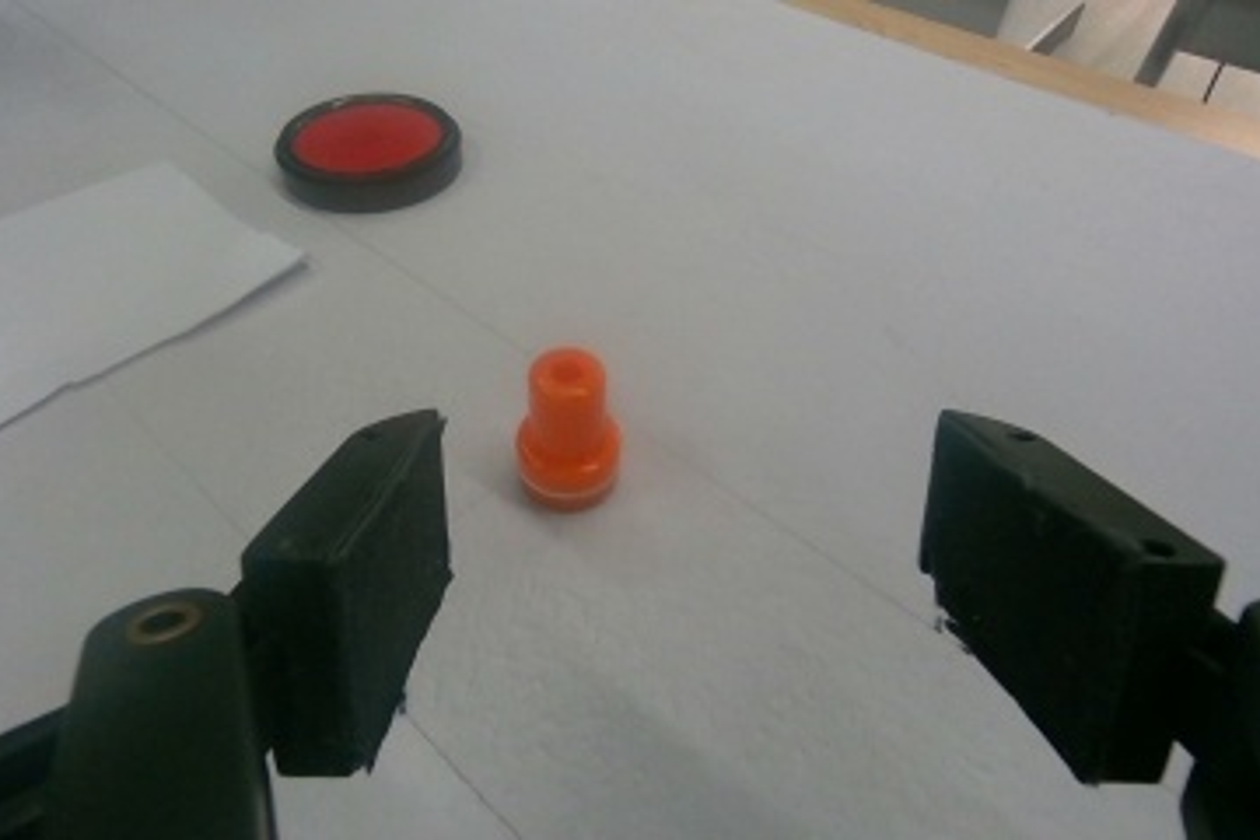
By the rule that equal-sized things look smaller with distance, which of two equal-sized objects at these positions would seem smallest, the red disc or the orange cap near (572,428)?

The red disc

For a person standing opposite the camera and facing it, which side of the red disc is the orange cap near (572,428) on from their point of view, right or left?

Left

If a strip of tape covers one side edge of the picture far enough to hide the red disc but not the orange cap near (572,428), which edge is it on: left or right?

Left

Viewing this photo on a small screen that starts at the top and scrolls down, which of the red disc or the orange cap near (572,428) comes into view first?

The red disc

Suppose the orange cap near (572,428) and the red disc traded spots. Would the orange cap near (572,428) then be nearer the camera than the red disc?

No

